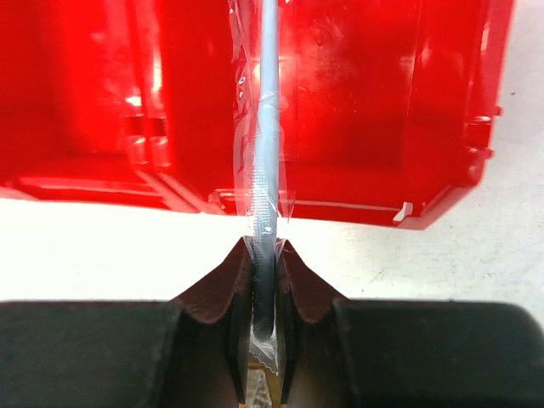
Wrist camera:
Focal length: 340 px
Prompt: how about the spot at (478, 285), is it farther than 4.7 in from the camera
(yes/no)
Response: yes

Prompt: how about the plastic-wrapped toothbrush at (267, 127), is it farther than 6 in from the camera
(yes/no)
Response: no

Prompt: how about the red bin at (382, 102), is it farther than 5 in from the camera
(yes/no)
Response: yes

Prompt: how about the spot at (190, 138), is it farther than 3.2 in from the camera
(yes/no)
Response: yes

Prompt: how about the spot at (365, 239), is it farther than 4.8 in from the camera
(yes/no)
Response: yes

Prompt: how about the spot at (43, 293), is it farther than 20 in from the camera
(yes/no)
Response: no

